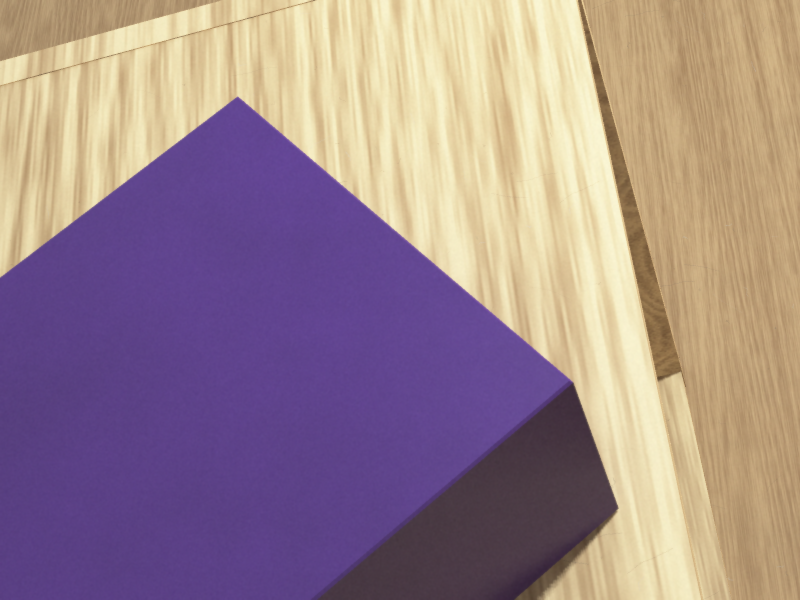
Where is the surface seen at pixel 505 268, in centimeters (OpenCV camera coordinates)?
(3.6, -1.1, 59.7)

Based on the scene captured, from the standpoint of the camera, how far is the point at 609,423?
548 millimetres

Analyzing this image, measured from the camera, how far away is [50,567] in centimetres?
48.5

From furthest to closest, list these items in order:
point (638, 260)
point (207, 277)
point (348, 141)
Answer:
point (638, 260)
point (348, 141)
point (207, 277)

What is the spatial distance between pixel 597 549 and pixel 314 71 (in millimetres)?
248

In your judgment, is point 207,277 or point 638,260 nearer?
point 207,277

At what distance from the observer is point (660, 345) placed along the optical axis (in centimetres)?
91.0

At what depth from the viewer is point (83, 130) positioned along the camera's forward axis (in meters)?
0.70

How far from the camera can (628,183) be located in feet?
2.65

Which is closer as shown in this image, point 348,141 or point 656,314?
point 348,141

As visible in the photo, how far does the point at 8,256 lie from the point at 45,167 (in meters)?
0.04

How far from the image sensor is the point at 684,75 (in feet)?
3.53

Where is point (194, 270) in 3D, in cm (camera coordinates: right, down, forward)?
(-6.4, -0.9, 53.8)

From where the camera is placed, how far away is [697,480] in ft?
2.91

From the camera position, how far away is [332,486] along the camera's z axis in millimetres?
475

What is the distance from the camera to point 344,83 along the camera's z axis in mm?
673

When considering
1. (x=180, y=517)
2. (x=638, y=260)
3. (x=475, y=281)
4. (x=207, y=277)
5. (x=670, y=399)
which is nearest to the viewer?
(x=180, y=517)

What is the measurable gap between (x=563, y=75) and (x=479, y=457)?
0.22 m

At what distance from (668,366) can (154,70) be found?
350 millimetres

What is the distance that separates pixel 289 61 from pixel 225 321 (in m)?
0.20

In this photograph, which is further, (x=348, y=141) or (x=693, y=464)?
(x=693, y=464)

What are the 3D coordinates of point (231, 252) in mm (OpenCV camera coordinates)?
(-52, -15, 538)

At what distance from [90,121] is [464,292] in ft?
0.84
